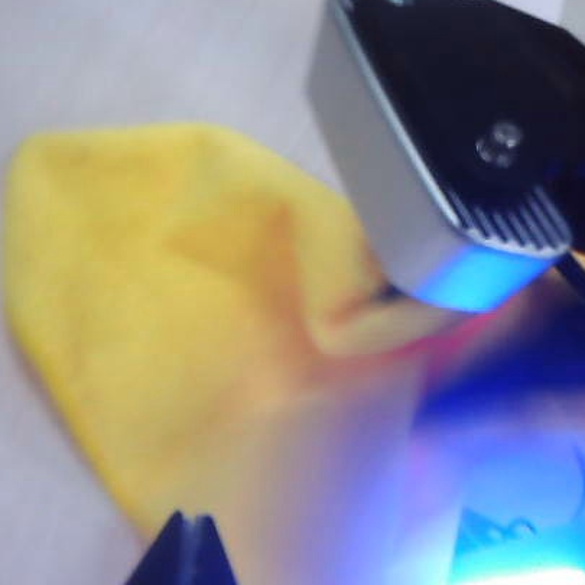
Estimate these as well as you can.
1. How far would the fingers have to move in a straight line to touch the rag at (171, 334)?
I estimate 0.16 m.
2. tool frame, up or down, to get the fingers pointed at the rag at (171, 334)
It's down.
